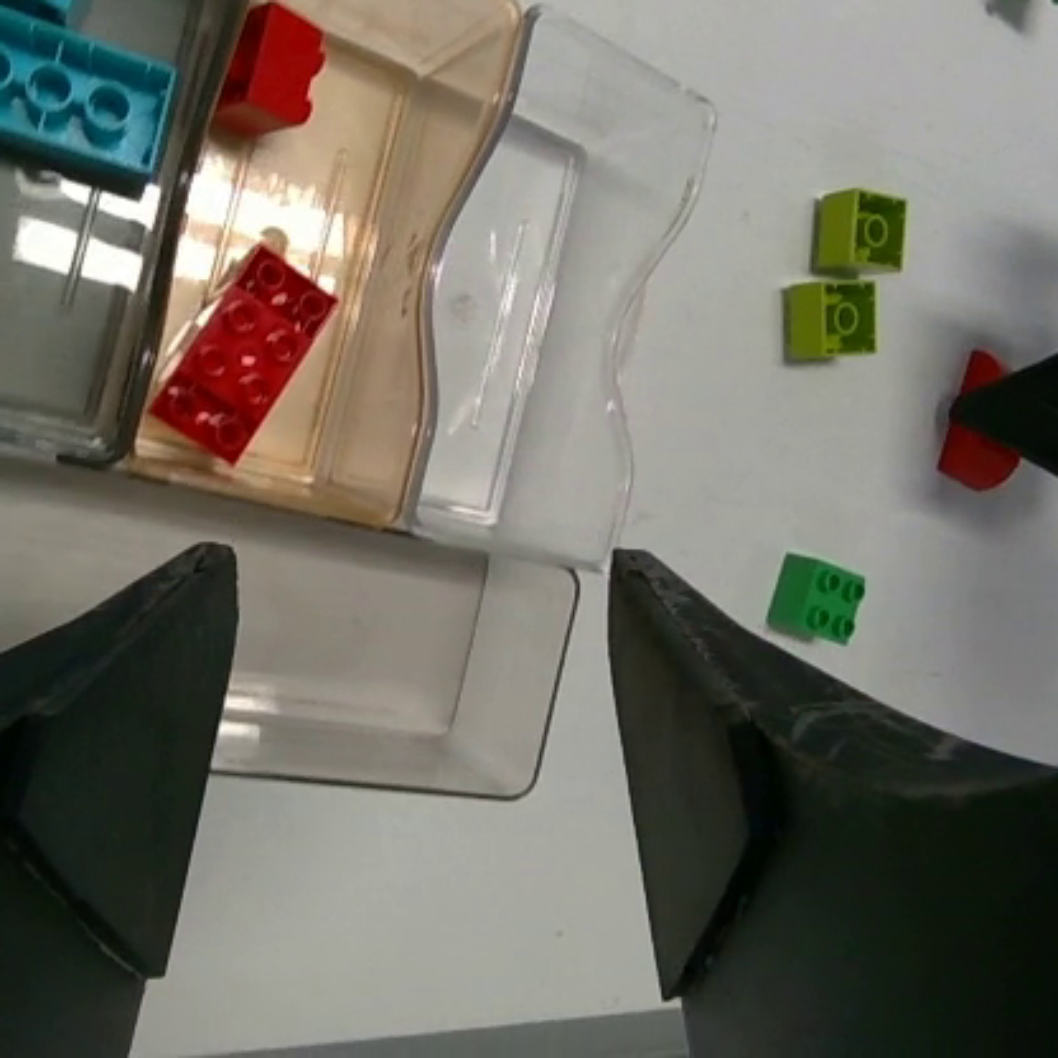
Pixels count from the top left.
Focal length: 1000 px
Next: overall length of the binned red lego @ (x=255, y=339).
0.062 m.

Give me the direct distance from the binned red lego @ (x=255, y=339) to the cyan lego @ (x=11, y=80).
0.097 m.

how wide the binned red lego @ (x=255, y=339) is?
0.030 m.

